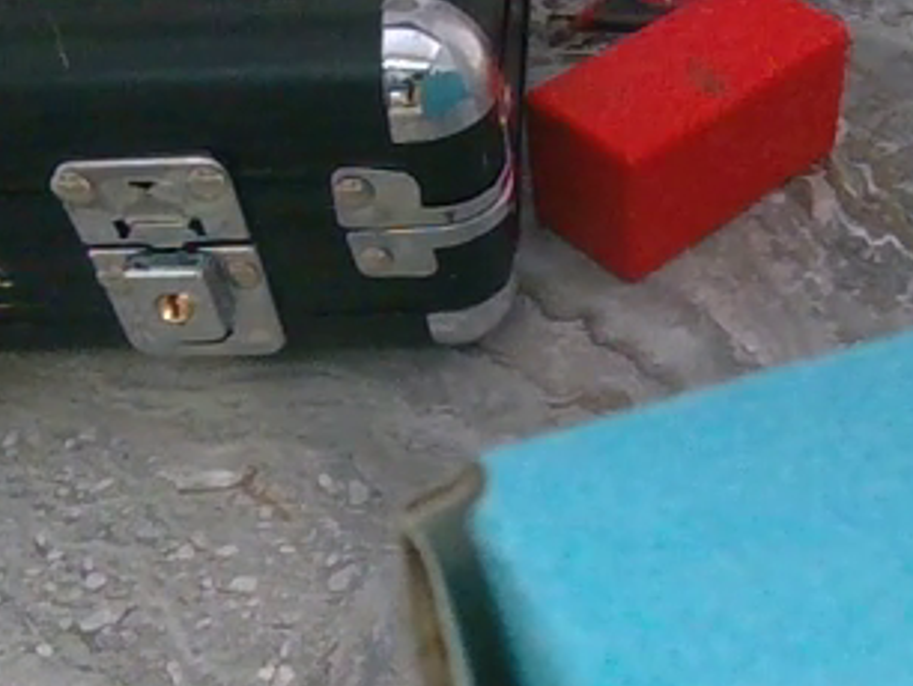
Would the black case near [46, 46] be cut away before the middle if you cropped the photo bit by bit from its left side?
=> yes
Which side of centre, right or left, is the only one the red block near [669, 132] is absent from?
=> left
